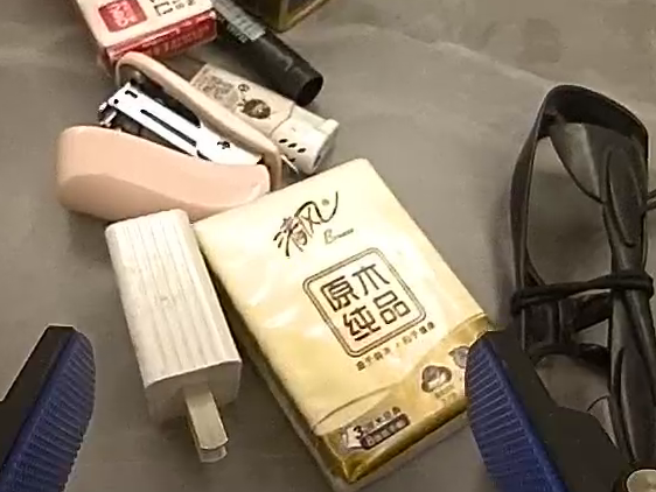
The white charger at [173, 315] is the destination. Which way should the black marker at [272, 47] be pushed: left or right?
left
Considering the gripper fingers open to 1 cm, is the white charger at [173, 315] narrow enough to fit between them?
No.
What is the depth of the white charger at [173, 315] relative to the black marker at [272, 47], as seen from the camera: closer or farther?
closer
with the pink stapler at [155, 181] as reference, is the tissue pack at [342, 315] up or down in the image
down
Where is the pink stapler at [155, 181] relative to the tissue pack at [342, 315] in the image, left or right?
left
If the tissue pack at [342, 315] stays put, does the black marker at [272, 47] need a nudge closer to the camera or farther from the camera to meet it?
closer
Tell me whether the black marker at [272, 47] needs to go down or up in the image to reach the pink stapler at [155, 181].
down
